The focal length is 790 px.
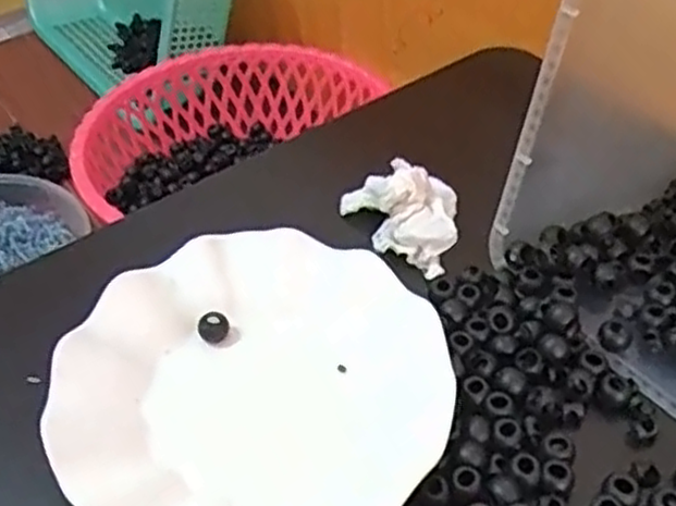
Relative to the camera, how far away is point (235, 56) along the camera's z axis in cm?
83.0

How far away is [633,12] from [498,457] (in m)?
0.211

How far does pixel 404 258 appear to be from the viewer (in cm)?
44.7

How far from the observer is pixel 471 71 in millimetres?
586

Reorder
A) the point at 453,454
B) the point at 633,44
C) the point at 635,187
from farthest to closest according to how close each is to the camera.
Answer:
1. the point at 635,187
2. the point at 633,44
3. the point at 453,454

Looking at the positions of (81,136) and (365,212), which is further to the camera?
(81,136)

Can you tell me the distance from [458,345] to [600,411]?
0.235ft

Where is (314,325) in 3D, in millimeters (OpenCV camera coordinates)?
(-13, 38, 412)

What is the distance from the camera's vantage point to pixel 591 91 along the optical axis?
0.382 m

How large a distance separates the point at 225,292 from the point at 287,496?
4.63 inches

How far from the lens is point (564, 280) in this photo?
40.7 centimetres

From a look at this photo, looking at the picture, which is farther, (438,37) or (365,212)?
(438,37)

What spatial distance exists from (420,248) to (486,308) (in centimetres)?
5.6

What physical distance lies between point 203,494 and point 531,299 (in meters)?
0.188

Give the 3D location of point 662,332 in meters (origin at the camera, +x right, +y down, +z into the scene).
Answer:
(0.158, 0.039, 0.388)

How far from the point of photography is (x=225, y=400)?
15.37 inches

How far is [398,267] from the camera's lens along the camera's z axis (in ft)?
1.472

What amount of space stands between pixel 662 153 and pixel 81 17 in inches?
35.69

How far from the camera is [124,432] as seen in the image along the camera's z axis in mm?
366

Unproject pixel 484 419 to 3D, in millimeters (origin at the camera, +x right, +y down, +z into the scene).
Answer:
(67, 75, 360)

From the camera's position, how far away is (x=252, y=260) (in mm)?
433

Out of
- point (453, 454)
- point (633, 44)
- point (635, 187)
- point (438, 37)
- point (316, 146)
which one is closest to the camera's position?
point (453, 454)

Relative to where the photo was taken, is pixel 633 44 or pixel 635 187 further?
pixel 635 187
